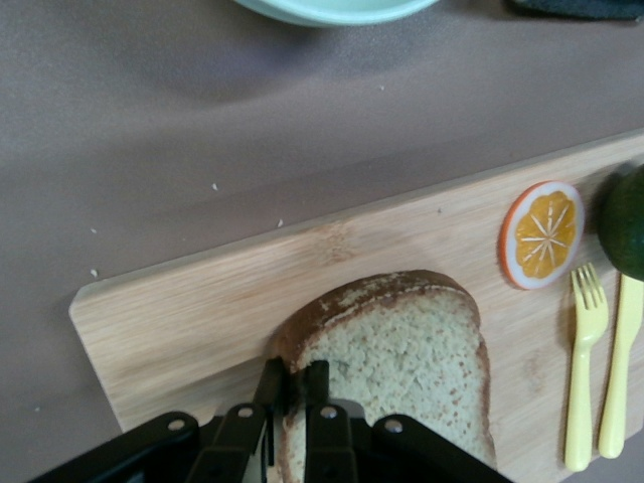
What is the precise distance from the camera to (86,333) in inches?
5.32

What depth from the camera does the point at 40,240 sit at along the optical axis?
135 millimetres

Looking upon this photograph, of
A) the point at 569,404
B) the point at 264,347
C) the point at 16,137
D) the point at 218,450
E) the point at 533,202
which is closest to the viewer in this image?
the point at 218,450

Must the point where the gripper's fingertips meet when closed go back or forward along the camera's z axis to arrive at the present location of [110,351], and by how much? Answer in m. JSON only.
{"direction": "back", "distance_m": 0.024}

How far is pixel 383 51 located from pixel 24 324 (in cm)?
17.5

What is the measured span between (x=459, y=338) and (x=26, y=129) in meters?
0.18

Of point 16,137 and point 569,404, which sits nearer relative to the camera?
point 16,137

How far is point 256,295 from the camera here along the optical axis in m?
0.15

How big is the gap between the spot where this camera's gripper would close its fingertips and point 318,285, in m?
0.04

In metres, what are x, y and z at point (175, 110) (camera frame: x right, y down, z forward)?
(-0.054, -0.048, 0.141)

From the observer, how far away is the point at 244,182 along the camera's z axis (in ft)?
0.51

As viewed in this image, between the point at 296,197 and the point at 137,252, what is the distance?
0.217 ft

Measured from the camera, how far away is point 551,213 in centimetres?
19.9

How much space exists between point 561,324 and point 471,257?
0.09 metres

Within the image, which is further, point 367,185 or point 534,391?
point 534,391

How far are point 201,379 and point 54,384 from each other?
0.181ft

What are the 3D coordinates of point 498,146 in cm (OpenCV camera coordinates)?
(9.0, -5.0, 19.9)

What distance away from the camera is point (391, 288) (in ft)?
0.52

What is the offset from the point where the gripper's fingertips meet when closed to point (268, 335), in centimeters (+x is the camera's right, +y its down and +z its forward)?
(-1.2, -2.2, -0.3)

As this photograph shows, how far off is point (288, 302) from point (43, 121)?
10.7 centimetres

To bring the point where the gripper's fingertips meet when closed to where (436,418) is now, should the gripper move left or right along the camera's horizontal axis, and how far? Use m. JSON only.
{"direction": "right", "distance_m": 0.063}

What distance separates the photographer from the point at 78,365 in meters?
0.15

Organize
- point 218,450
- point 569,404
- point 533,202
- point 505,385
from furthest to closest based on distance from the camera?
point 569,404 > point 505,385 > point 533,202 > point 218,450

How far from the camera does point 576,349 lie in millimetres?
236

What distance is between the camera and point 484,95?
189 mm

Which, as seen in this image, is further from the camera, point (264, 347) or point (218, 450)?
point (264, 347)

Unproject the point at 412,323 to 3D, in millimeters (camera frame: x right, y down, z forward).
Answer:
(36, 33, 161)
